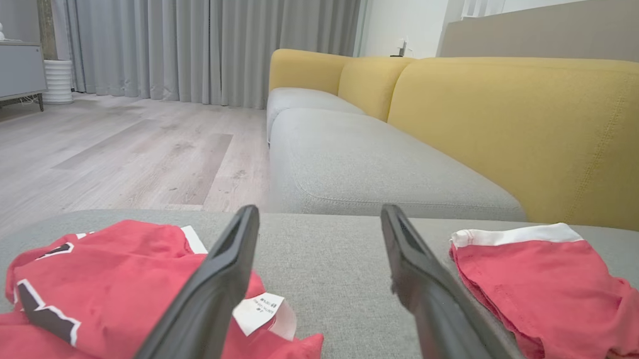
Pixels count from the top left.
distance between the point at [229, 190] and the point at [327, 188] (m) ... 0.84
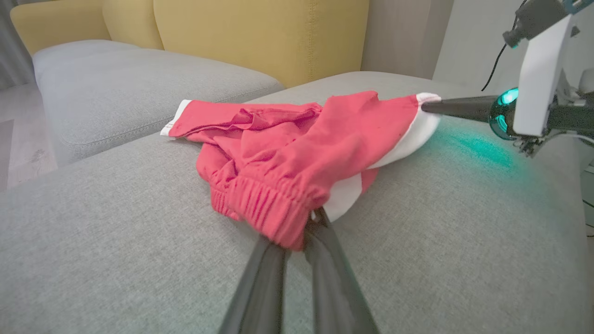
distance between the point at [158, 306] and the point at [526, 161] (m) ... 0.37
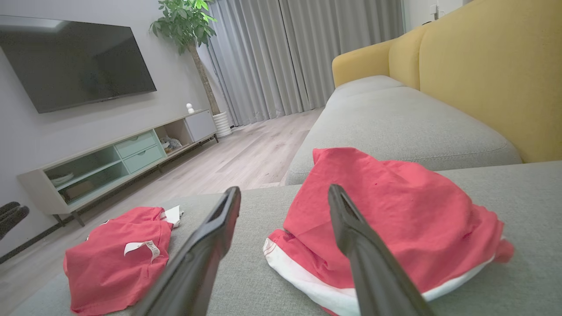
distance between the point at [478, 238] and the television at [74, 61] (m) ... 2.78
